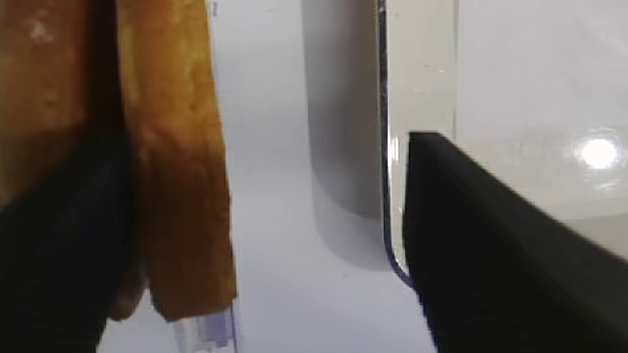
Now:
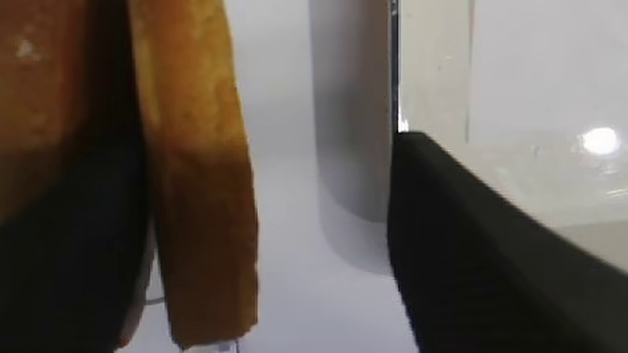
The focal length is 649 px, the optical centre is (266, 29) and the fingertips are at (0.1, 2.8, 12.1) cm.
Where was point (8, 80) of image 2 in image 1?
[23, 58]
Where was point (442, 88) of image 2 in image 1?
[430, 86]
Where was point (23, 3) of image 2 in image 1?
out of view
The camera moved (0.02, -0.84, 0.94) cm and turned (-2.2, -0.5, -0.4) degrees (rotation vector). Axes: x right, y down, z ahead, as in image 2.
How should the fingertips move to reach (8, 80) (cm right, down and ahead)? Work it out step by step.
Match in image 1: (23, 58)
Lens distortion: small
Without the rotation = (23, 58) rotated by (2.2, 0.5, 0.4) degrees = (30, 31)
Disparity in y = 31 - 80 = -49 px
Pixels from centre = 31 - 29 = 2 px
Depth = (focal length × move down - pixels from centre × move ahead) / disparity = (649 × (-0.84) - 2 × 0.94) / (-49) = (-545.16 - 1.88) / (-49) = -547.04 / (-49) = 11.2 cm
Right of the camera = (x - centre x) × depth / focal length = (8 - 266) × 11.2 / 649 = -4.5 cm
Down from the camera = (y - centre y) × depth / focal length = (80 - 29) × 11.2 / 649 = 0.9 cm
Offset = (right, down, depth) - fingertips = (-4.5, 0.9, 11.2) - (0.1, 2.8, 12.1) = (-4.6, -1.9, -0.9) cm
Between the fingers? no
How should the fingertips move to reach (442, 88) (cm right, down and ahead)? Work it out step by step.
Match in image 1: (430, 86)
Lens distortion: small
Without the rotation = (430, 86) rotated by (2.2, 0.5, 0.4) degrees = (435, 62)
Disparity in y = 62 - 88 = -26 px
Pixels from centre = 62 - 29 = 33 px
Depth = (focal length × move down - pixels from centre × move ahead) / disparity = (649 × (-0.84) - 33 × 0.94) / (-26) = (-545.16 - 31.02) / (-26) = -576.18 / (-26) = 22.2 cm
Right of the camera = (x - centre x) × depth / focal length = (442 - 266) × 22.2 / 649 = 6.0 cm
Down from the camera = (y - centre y) × depth / focal length = (88 - 29) × 22.2 / 649 = 2.0 cm
Offset = (right, down, depth) - fingertips = (6.0, 2.0, 22.2) - (0.1, 2.8, 12.1) = (5.9, -0.8, 10.1) cm
Between the fingers? no
